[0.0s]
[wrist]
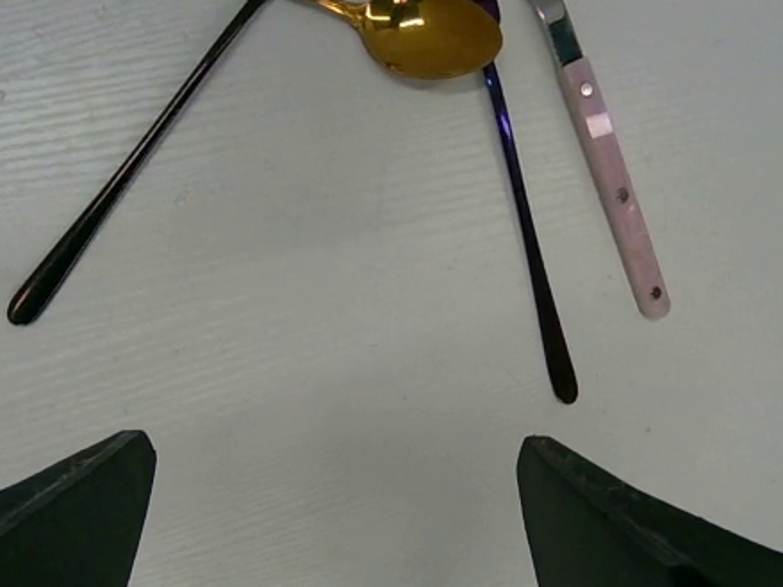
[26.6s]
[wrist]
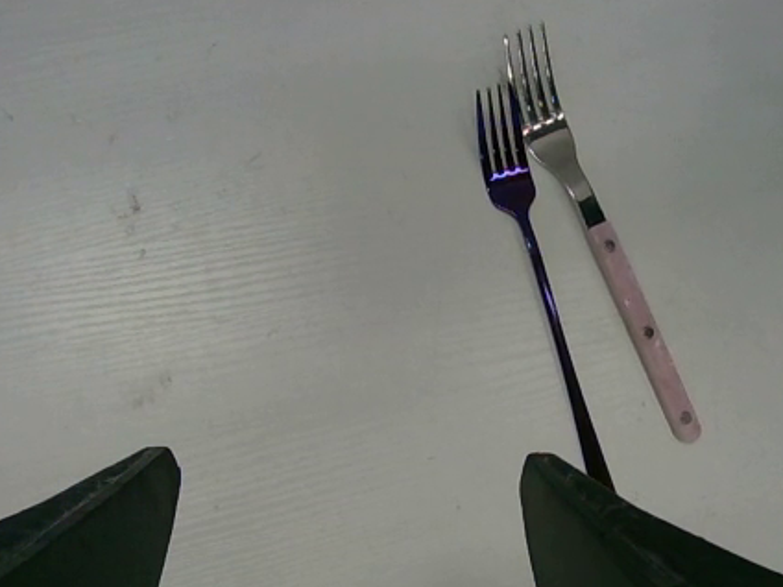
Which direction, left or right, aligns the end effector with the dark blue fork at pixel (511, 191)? Right, that's it.
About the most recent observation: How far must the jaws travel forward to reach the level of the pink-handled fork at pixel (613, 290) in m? Around 0.177 meters forward.
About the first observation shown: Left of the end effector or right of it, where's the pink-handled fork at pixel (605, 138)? Right, I think.
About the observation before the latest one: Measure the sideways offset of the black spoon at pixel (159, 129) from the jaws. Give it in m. 0.069 meters left or so.
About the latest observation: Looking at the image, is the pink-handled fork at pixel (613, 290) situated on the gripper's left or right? Right.
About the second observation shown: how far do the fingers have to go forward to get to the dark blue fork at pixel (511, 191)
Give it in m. Around 0.213 meters to go.
